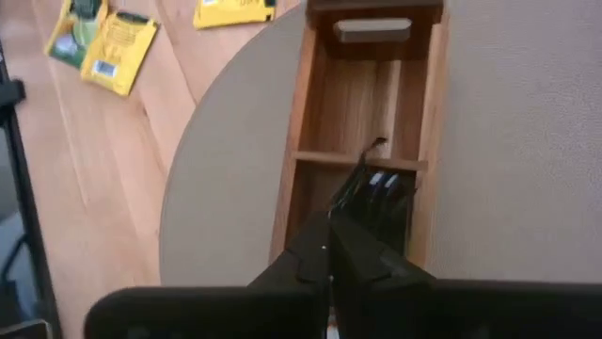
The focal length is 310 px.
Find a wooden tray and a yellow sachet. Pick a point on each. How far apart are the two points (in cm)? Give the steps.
Wooden tray: at (369, 90), depth: about 20.1 cm
Yellow sachet: at (210, 17), depth: about 25.8 cm
Gap in the image plane: about 14.4 cm
Depth gap = 25.8 - 20.1 = 5.7 cm
Total distance = sqrt(gap in the image plane^2 + depth gap^2) = sqrt(14.4^2 + 5.7^2) = 15.5 cm
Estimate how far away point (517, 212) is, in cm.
17.5
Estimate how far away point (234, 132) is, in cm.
23.8
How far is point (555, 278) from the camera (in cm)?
16.5
